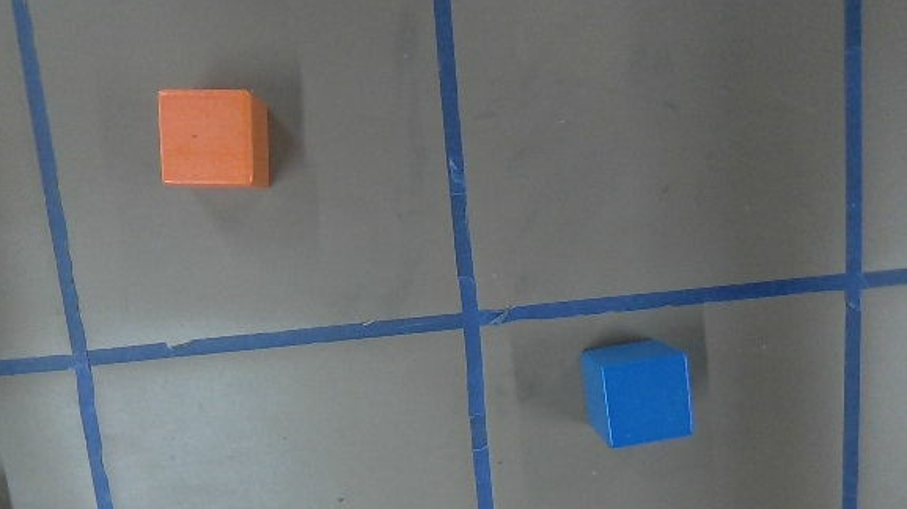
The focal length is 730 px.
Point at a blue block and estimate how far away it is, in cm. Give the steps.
Location: (635, 384)
Opposite edges: (630, 342), (646, 442)
Size in the image = √((646 − 630)² + (442 − 342)²) = 101 px
True size ≈ 6.1 cm
Depth = focal length × true size / size in the image = 730 × 6.1 / 101 = 44.1 cm
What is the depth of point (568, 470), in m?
0.471
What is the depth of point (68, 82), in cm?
42.8
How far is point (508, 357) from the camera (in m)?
0.458
